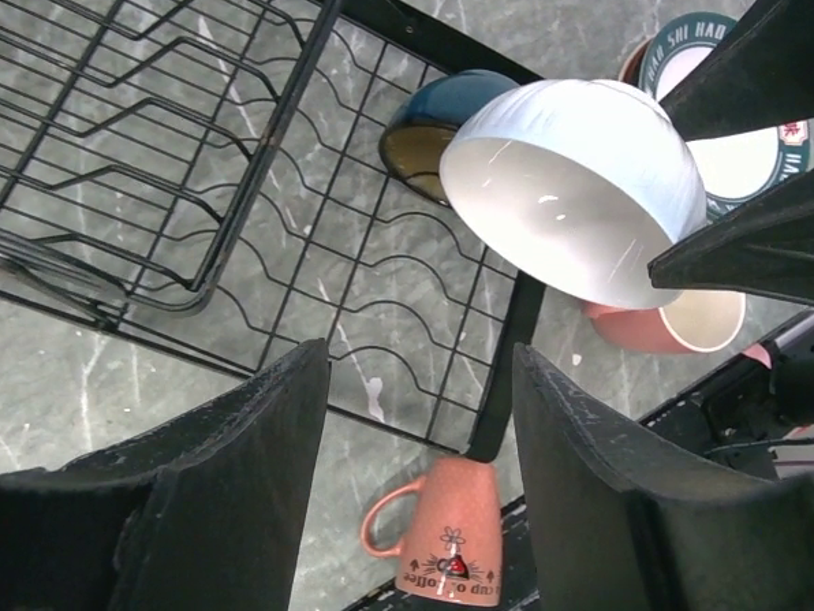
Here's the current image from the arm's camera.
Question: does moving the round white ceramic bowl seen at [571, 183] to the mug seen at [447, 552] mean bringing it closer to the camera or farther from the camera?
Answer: farther

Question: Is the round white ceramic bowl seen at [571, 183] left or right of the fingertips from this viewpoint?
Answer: right

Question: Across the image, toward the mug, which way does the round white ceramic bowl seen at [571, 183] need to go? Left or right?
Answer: left

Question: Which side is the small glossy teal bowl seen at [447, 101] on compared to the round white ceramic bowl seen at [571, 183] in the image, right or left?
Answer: left

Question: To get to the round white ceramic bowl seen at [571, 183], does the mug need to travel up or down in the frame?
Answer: up

